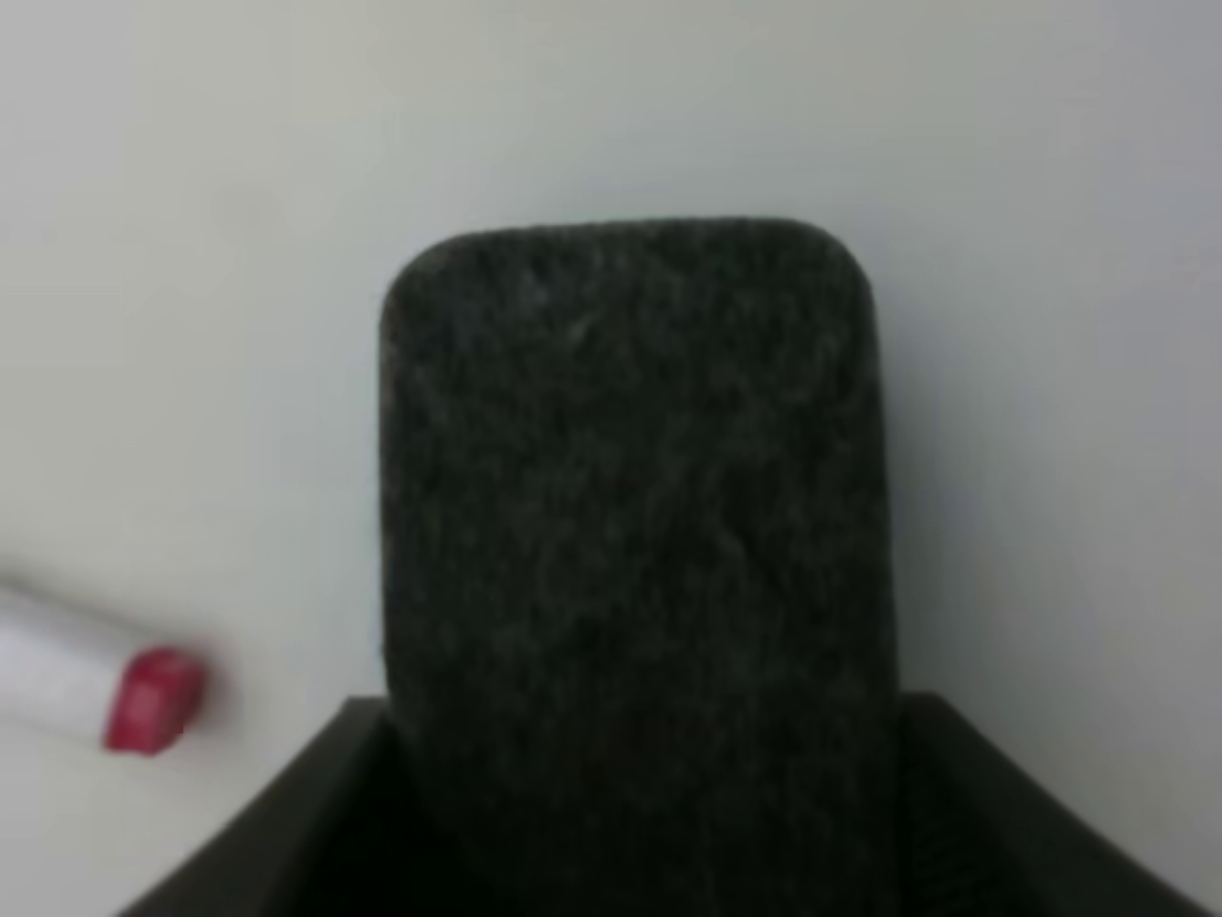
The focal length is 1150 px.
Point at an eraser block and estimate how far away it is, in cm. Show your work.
Position in the image: (631, 497)
Opposite edges: (382, 578), (889, 565)
Apparent size = √((889 - 382)² + (578 - 565)²) = 507 px
Actual size ≈ 4.9 cm
Distance from the camera = focal length · actual size / apparent size = 1150 · 4.9 / 507 = 11.1 cm
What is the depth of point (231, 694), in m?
0.15
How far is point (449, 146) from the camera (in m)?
0.14
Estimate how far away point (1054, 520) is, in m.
0.14
